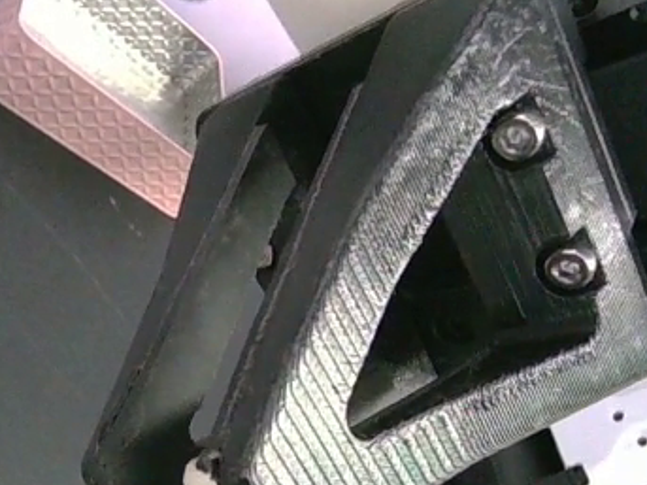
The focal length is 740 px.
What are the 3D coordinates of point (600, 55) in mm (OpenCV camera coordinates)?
(42, -28, 120)

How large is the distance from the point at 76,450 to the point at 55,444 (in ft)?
0.039

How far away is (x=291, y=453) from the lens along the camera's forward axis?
0.240 ft

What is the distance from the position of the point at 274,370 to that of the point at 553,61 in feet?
0.197

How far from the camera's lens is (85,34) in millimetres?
580

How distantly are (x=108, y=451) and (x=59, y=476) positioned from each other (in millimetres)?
275

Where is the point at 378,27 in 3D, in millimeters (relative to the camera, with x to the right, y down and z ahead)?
(8, -33, 121)

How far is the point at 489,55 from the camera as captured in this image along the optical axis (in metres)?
0.098

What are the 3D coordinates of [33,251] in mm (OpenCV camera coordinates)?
(-161, 5, 399)

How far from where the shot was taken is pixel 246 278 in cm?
11.2

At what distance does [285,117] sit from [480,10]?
41mm

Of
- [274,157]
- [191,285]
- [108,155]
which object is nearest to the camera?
[191,285]

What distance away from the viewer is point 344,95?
12.9cm

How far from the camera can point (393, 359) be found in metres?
0.141

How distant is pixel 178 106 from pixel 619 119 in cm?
55.2

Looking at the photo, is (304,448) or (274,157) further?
(274,157)

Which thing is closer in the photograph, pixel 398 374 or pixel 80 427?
pixel 398 374

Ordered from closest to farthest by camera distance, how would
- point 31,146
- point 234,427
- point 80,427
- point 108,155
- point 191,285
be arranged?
1. point 234,427
2. point 191,285
3. point 80,427
4. point 31,146
5. point 108,155

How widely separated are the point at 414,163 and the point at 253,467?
1.58 inches

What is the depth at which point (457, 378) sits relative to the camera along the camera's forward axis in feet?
0.328

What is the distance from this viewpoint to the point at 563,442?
43.0 centimetres

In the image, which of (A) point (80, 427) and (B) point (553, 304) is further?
(A) point (80, 427)

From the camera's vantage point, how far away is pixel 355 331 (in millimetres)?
81
